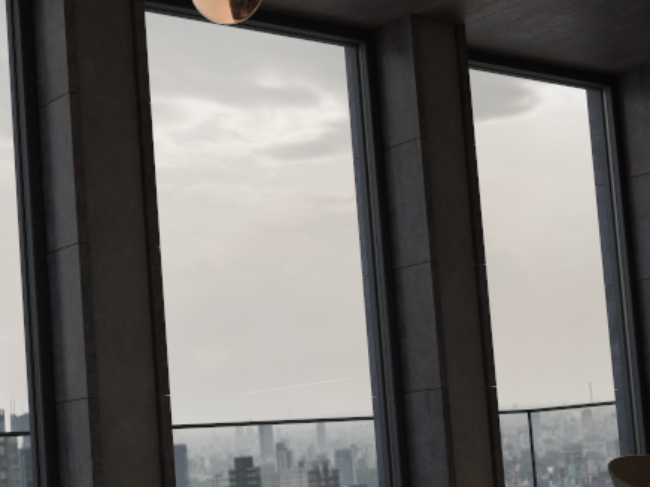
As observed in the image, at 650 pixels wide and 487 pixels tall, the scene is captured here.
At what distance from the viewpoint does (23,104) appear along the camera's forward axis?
530cm

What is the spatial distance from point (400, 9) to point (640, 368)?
8.56ft

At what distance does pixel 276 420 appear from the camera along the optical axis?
19.4 feet

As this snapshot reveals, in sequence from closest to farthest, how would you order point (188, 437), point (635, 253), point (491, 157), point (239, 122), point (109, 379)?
point (109, 379), point (188, 437), point (239, 122), point (491, 157), point (635, 253)

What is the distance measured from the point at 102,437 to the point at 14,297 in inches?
26.5

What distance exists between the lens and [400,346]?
21.0 ft

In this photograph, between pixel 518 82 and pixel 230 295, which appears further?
pixel 518 82

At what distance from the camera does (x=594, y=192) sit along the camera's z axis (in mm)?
7679

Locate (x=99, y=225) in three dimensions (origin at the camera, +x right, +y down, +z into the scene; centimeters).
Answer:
(-89, -7, 515)

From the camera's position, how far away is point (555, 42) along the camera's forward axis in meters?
7.17

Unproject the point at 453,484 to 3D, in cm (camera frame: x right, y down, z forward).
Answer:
(60, 113, 614)

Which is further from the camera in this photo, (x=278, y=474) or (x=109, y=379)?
(x=278, y=474)

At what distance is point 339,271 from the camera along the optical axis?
6303mm

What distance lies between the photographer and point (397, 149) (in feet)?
21.3

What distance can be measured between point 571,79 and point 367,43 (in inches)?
61.5

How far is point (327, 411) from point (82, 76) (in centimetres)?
195

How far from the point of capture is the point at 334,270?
6288 mm

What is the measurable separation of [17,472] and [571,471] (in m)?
3.33

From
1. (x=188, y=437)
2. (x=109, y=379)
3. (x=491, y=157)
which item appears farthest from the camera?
(x=491, y=157)

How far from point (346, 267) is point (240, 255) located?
63cm

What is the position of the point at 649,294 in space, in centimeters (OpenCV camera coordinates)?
(183, 30, 765)

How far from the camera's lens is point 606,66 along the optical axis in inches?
303
